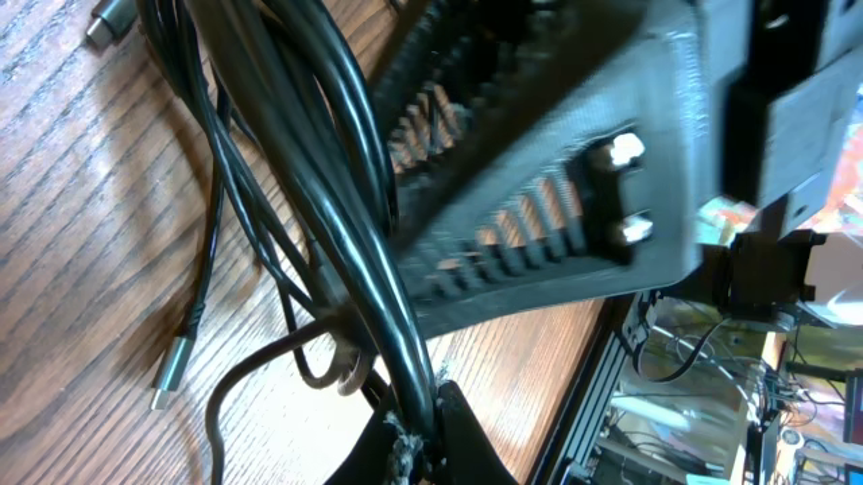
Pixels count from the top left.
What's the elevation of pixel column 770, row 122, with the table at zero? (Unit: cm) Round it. 18 cm
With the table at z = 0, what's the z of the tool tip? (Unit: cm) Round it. 14 cm
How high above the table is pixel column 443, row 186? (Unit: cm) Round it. 14 cm
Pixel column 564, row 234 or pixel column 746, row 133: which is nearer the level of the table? Pixel column 564, row 234
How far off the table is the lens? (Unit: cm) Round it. 20 cm
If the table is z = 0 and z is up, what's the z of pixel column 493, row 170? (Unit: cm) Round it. 15 cm
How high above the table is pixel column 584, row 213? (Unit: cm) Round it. 15 cm
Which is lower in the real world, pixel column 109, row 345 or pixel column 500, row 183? Pixel column 109, row 345
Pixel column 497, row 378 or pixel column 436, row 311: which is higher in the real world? Pixel column 436, row 311
